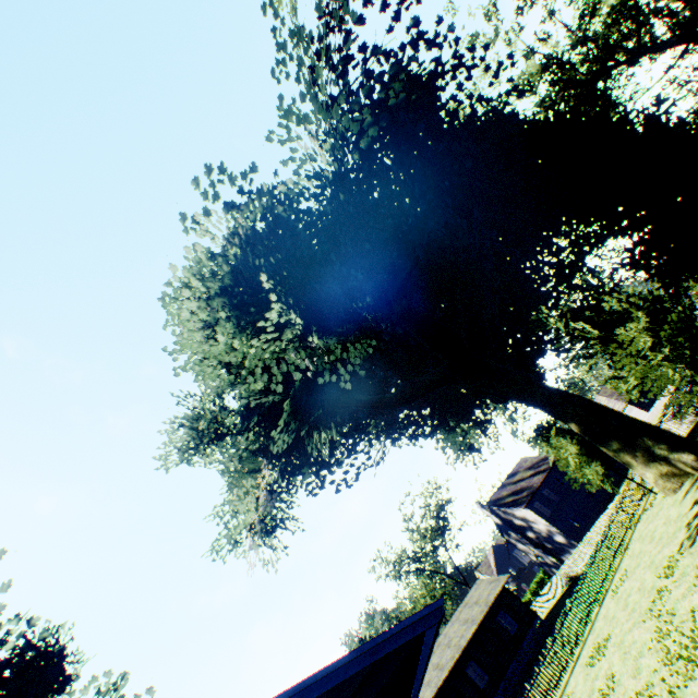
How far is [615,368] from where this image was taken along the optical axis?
11.9m

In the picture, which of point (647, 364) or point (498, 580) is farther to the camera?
point (498, 580)

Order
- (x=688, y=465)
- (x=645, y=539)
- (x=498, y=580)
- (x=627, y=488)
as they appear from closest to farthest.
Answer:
1. (x=688, y=465)
2. (x=645, y=539)
3. (x=627, y=488)
4. (x=498, y=580)

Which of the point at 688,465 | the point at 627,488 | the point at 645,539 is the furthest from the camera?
the point at 627,488

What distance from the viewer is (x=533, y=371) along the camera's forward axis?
32.8m

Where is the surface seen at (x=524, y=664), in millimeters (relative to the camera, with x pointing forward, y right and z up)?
(32531, 16316, -29431)

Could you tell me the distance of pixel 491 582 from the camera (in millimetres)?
35000

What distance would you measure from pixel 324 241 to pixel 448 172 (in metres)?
8.64

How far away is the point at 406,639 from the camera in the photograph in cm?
474

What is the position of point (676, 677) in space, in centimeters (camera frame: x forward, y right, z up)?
(888, 833, -836)

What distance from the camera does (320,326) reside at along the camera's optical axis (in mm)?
17062

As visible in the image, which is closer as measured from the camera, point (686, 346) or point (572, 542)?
point (686, 346)

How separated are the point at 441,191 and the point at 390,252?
5.69 m

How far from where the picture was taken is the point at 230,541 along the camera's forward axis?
23938 millimetres

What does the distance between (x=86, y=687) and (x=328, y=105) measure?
3243cm

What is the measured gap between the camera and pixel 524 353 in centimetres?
3134

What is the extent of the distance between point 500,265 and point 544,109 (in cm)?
1982

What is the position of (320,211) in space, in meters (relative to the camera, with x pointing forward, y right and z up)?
(19.59, -1.62, 7.75)

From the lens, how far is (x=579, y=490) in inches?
1791

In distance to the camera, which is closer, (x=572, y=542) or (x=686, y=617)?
(x=686, y=617)

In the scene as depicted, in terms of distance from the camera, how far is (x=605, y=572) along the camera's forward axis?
2136 centimetres

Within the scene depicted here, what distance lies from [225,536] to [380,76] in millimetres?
26672

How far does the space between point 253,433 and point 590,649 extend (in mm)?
21338
